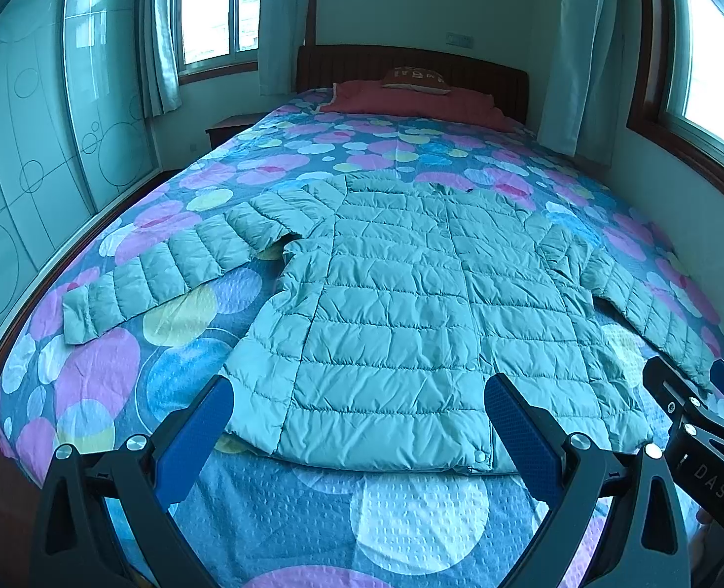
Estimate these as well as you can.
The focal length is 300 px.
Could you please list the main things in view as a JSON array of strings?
["quilted jacket", "bed", "patterned bed cover", "headboard", "red pillow", "curtains", "windows", "glossy panels with circle designs", "gripper fingers"]
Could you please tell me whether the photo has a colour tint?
Yes, the photo has a cool blue-green tint.
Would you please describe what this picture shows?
A light teal quilted jacket is spread out on a bed with a colourful circle-patterned cover, with black and blue gripper fingers in the foreground.
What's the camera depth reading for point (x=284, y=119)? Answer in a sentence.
Point (x=284, y=119) is at a depth of 1.130 m.
